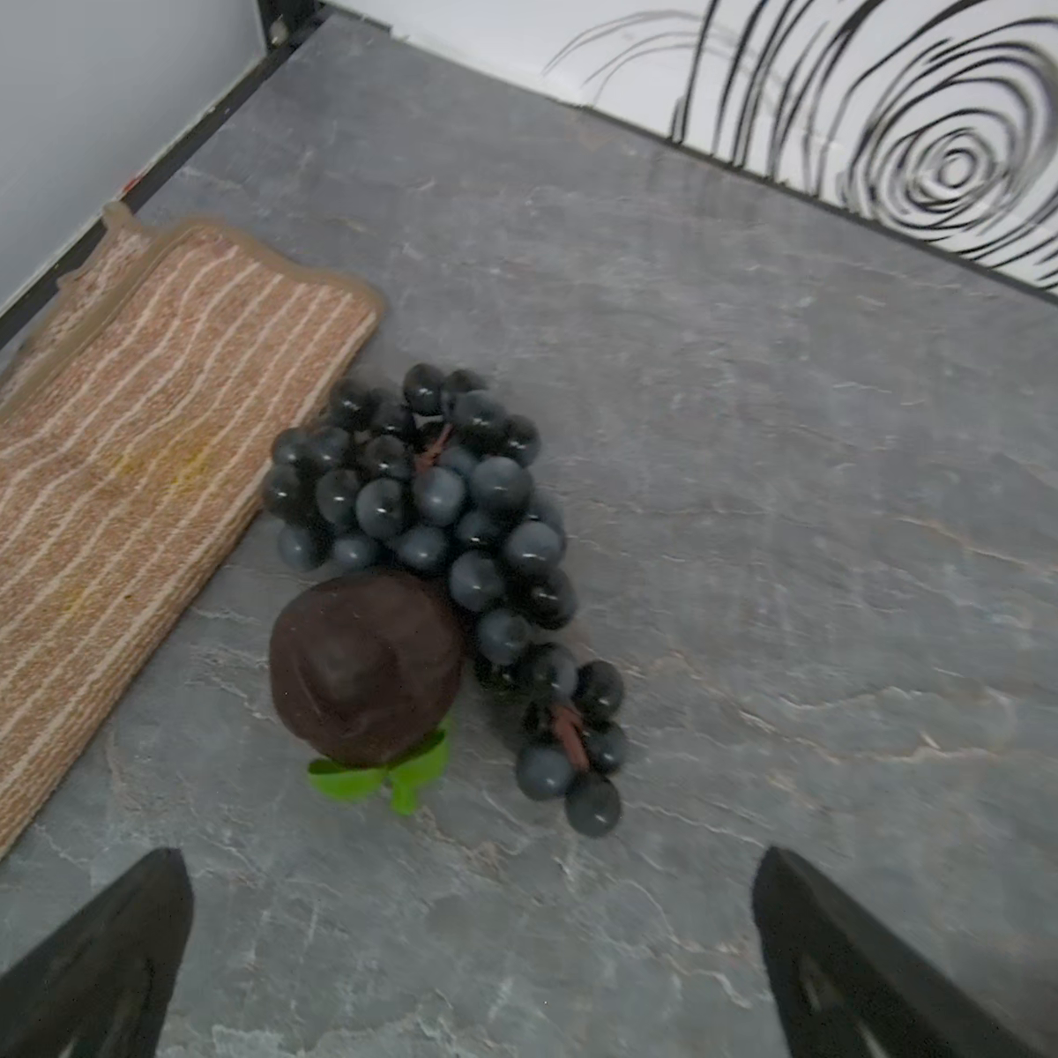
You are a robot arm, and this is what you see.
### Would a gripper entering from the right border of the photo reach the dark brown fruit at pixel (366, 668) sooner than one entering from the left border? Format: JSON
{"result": "no"}

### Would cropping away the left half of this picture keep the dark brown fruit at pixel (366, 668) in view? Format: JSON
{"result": "no"}

